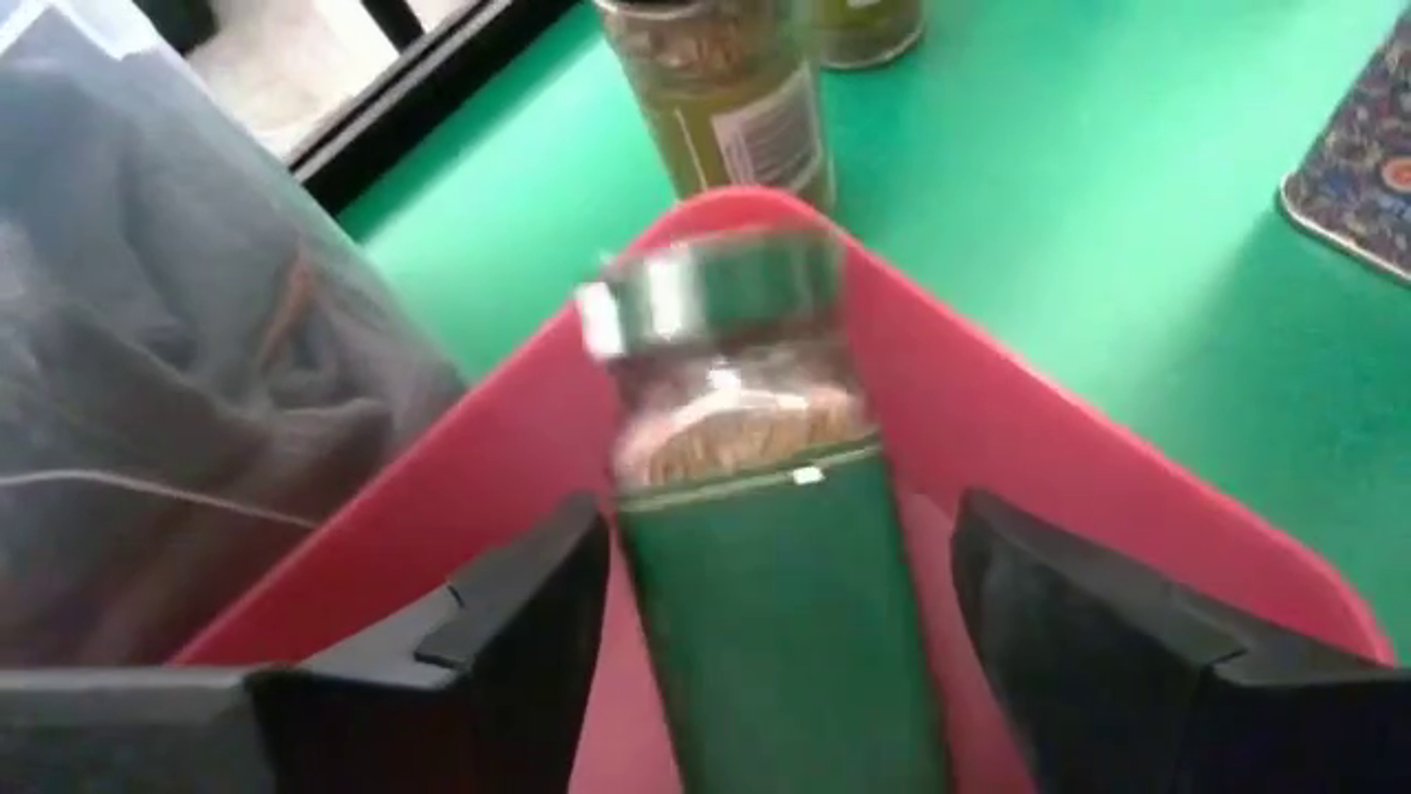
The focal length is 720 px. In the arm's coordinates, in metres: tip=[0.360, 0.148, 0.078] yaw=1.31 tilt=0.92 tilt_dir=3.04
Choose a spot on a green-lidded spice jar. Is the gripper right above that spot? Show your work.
Green-lidded spice jar: pixel (739, 420)
Going straight down, the gripper lands at: (778, 528)
Error right in the picture ≈ -0.002 m
Error up in the picture ≈ 0.008 m
Picture right, in the arm's axes = (cos(yaw), sin(yaw)) = (cos(1.31), sin(1.31)) = (0.258, 0.966)
Picture up, in the arm's axes = (-sin(yaw), cos(yaw)) = (-0.966, 0.258)
Move = error right × picture right + error up × picture up = -0.002 × (0.258, 0.966) + 0.008 × (-0.966, 0.258) = (-0.008, 0.000) m
New position = tip + move = (0.360, 0.148) + (-0.008, 0.000) = (0.352, 0.148) m
Distance to move = √((-0.008)² + 0.000²) = 0.008 m
Lined up (within 0.02 m)? 0.008 < 0.02, so yes
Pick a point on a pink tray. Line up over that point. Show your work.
Pink tray: pixel (1059, 462)
Going straight down, the gripper lands at: (778, 528)
Error right in the picture ≈ 0.043 m
Error up in the picture ≈ 0.008 m
Picture right, in the arm's axes = (cos(yaw), sin(yaw)) = (cos(1.31), sin(1.31)) = (0.258, 0.966)
Picture up, in the arm's axes = (-sin(yaw), cos(yaw)) = (-0.966, 0.258)
Move = error right × picture right + error up × picture up = 0.043 × (0.258, 0.966) + 0.008 × (-0.966, 0.258) = (0.003, 0.044) m
New position = tip + move = (0.360, 0.148) + (0.003, 0.044) = (0.363, 0.192) m
Distance to move = √(0.003² + 0.044²) = 0.044 m
Lined up before the move (within 0.02 m)? 0.044 ≥ 0.02, so no
